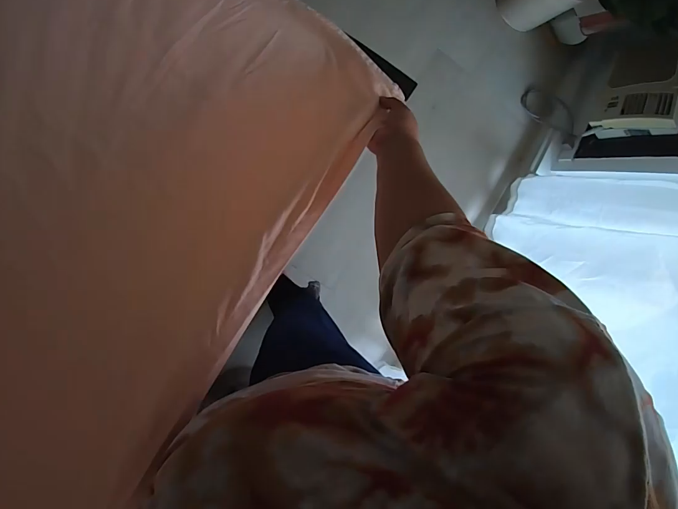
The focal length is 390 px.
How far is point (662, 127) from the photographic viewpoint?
30.82 inches

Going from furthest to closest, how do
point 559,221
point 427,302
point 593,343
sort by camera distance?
point 559,221
point 427,302
point 593,343

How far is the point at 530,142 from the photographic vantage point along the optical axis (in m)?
1.284

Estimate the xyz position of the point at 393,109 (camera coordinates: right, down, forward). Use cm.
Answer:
(8.5, -22.1, 55.2)

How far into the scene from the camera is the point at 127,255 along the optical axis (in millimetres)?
478

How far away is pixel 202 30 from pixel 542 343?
674mm

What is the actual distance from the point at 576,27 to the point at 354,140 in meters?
1.315

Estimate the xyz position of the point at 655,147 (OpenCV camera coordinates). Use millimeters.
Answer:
(956, -326, 824)

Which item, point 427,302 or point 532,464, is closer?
point 532,464

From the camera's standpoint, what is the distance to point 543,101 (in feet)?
4.180

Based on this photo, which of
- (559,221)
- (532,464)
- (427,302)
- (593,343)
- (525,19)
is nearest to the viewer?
(532,464)

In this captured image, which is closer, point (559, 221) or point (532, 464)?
point (532, 464)

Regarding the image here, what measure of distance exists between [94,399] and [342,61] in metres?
0.643

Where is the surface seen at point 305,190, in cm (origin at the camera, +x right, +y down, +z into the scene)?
(-4.4, -8.3, 49.7)

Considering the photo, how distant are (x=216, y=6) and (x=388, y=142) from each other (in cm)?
41.2

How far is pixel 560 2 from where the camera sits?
0.997 m

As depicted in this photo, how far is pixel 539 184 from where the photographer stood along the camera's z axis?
1.129 m

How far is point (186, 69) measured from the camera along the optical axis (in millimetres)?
560

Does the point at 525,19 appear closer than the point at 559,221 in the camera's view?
No

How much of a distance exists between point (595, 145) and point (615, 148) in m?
0.102

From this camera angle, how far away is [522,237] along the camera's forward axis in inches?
40.78

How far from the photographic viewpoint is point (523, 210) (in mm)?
1124

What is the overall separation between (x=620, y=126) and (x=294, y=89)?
102.3 cm
